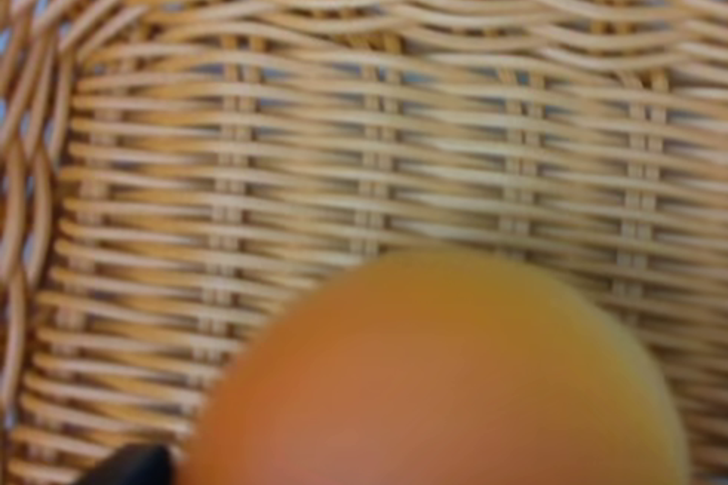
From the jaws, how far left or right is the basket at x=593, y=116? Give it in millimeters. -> 19 millimeters right
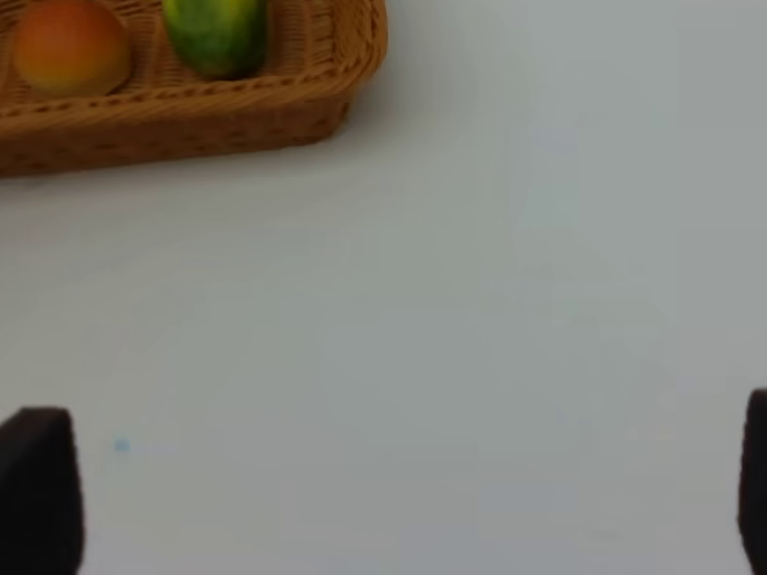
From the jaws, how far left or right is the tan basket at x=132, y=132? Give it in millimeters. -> 137 millimeters left
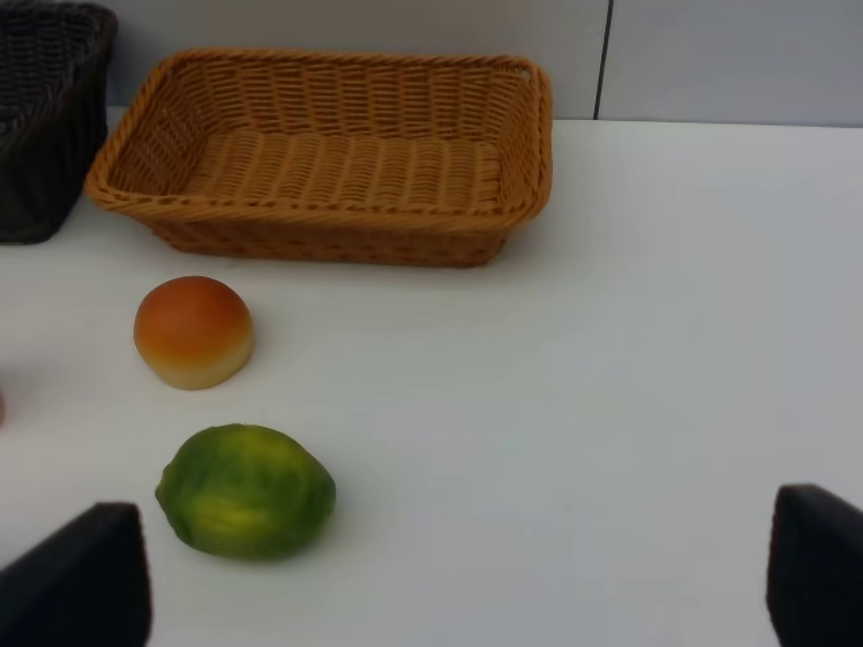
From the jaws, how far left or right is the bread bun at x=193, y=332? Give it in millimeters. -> 137 millimeters left
